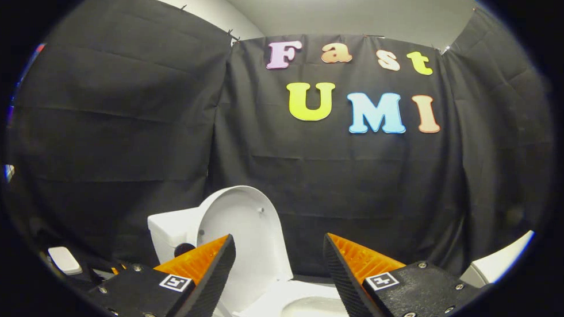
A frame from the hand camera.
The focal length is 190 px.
How far back from the lens is point [298, 161] in centimeters? Round it. 115
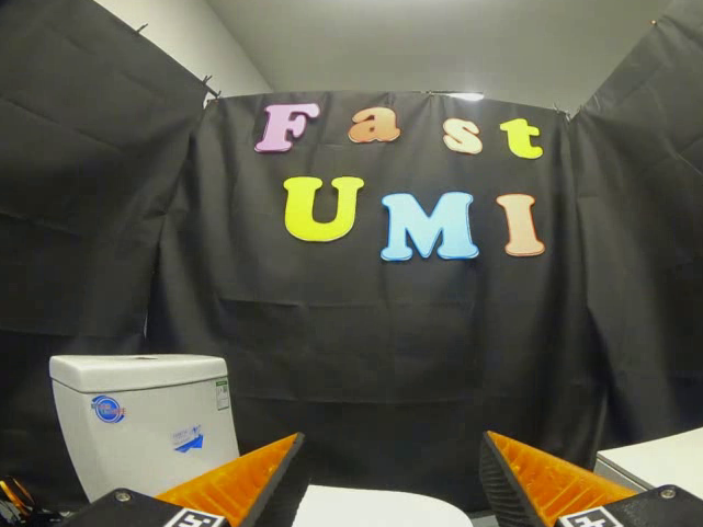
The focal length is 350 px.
How far back from the lens is the white tank at pixel [143, 416] in centimeters? Round it. 43
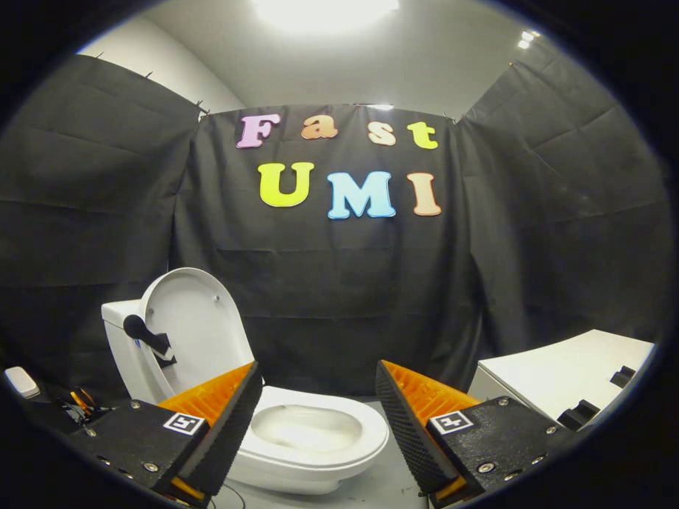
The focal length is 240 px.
How far back from the lens is point [265, 130] in centimeters? Round it. 134
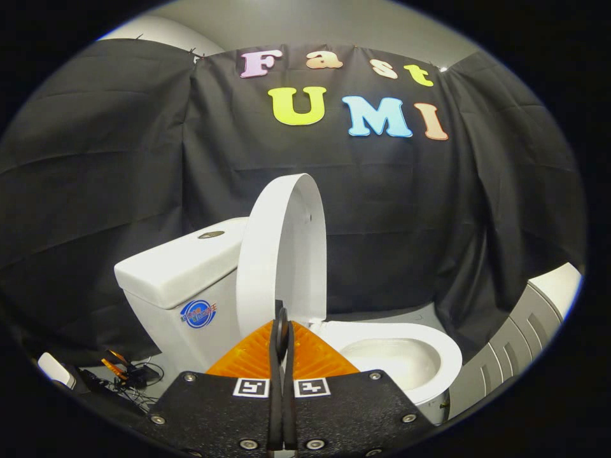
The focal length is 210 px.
How far back from the lens is the bowl at pixel [391, 359] in centimeters? Round it. 41
